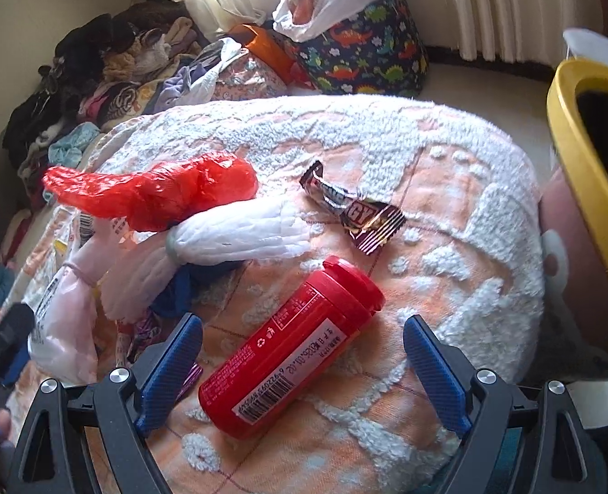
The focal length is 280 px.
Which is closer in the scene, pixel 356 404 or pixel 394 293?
pixel 356 404

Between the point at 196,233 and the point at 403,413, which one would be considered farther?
the point at 196,233

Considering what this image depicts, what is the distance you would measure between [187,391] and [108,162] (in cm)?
52.5

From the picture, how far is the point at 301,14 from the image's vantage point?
720mm

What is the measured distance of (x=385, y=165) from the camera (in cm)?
17.1

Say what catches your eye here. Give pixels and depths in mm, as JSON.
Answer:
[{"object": "red plastic bag", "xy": [155, 190], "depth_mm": 135}, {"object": "red canister", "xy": [291, 348], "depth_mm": 104}, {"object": "dark candy wrapper", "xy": [353, 209], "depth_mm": 147}, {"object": "orange quilt", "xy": [396, 400], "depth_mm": 104}]

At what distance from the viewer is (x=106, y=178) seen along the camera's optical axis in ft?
0.426

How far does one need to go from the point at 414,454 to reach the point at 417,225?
117 millimetres

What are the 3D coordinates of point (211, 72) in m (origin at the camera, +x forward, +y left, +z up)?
(0.985, 0.399, 0.749)

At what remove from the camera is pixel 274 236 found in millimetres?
114

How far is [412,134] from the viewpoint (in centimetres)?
17.6

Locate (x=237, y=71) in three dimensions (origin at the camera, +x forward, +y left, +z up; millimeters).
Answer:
(1056, 298, 789)

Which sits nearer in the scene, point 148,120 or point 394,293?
point 394,293

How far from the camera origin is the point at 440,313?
118mm

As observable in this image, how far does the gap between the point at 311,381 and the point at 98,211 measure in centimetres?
13.8

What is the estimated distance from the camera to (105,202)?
12.1 cm

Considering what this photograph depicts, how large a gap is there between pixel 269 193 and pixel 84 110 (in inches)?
62.15

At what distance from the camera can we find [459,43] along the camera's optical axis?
2.449 feet
